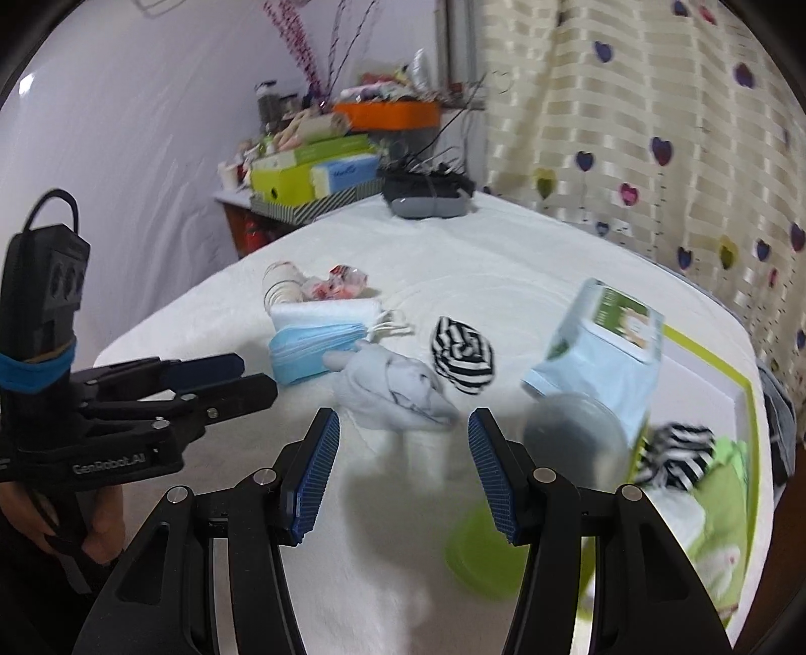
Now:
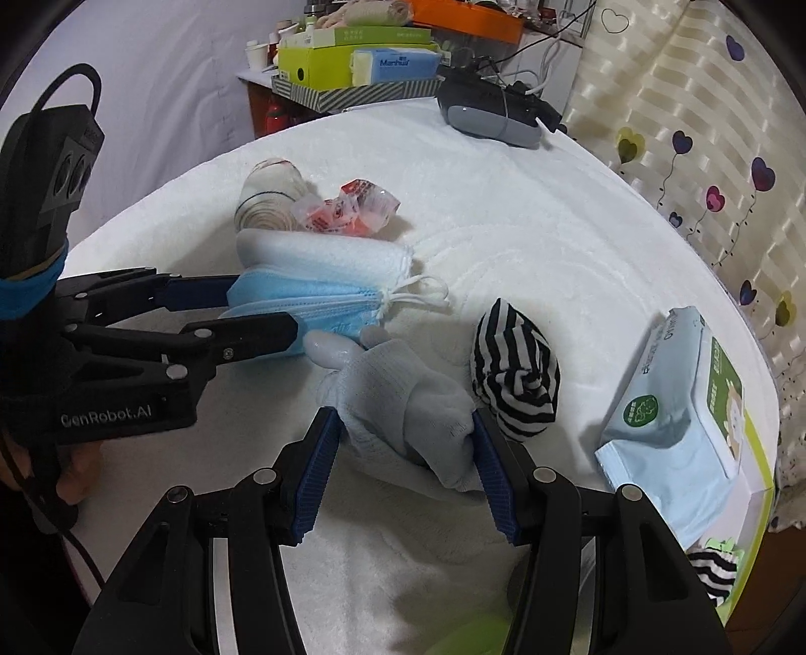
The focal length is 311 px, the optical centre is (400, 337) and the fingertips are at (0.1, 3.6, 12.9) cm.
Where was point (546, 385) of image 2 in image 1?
[480, 353]
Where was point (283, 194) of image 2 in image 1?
[294, 281]
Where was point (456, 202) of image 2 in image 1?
[406, 269]
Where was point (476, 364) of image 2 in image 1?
[433, 355]
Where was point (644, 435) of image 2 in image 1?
[558, 360]
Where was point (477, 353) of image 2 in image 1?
[432, 349]
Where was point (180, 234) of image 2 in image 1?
[216, 322]
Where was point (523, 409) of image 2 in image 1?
[464, 366]
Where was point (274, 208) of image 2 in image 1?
[290, 290]
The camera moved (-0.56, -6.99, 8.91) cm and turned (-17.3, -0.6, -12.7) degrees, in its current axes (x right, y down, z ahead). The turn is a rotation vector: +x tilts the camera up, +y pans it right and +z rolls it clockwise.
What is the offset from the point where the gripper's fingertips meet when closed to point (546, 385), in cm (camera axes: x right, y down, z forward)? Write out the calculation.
Same point in image 1: (480, 353)
Lens distortion: small
Corrected for the turn = (480, 353) rotated by (17.3, 0.6, 12.7) degrees = (490, 277)
Shift in y = 277 - 385 = -108 px
Pixels from centre = 277 - 337 = -60 px
Depth = (focal length * move down - pixels from centre * move ahead) / shift = (311 * (-6.99) - (-60) * 8.91) / (-108) = (-2173.89 - (-534.6)) / (-108) = -1639.29 / (-108) = 15.2 cm
Right of the camera ≈ 7.8 cm
Down from the camera ≈ 2.6 cm
From the fingertips = (right, down, depth) - fingertips = (7.8, 2.6, 15.2) - (0.1, 3.6, 12.9) = (7.7, -1.0, 2.3) cm
Is that point where the fingertips would close? no
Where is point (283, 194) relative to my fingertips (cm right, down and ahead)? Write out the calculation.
Same point in image 1: (294, 281)
Lens distortion: too large to triangulate
Depth by eye ≈ 16.8 cm
Right of the camera ≈ -7.3 cm
Down from the camera ≈ -8.9 cm
From the fingertips = (right, down, depth) - fingertips = (-7.3, -8.9, 16.8) - (0.1, 3.6, 12.9) = (-7.4, -12.5, 3.9) cm
Is that point where the fingertips would close? no
